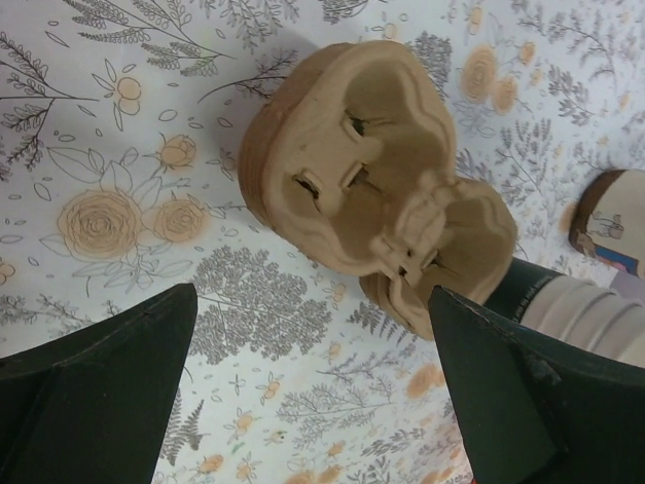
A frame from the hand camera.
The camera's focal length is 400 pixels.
Input: Which is closer to the camera if you compare point (295,297) and point (478,333)?
Output: point (478,333)
Input: Between point (171,281) and point (313,367), which is nearer the lens?
Output: point (171,281)
Input: Let me know whether point (228,294) is farther from the camera than 420 mm.
Output: No
Input: At what distance from the camera does point (64,254) appear? (in mm)
Output: 206
Input: For this image, determine the depth of point (208,274). (in mm)
Output: 256
Input: How far is point (228,294) located from point (478,333)? (in mm)
Output: 194
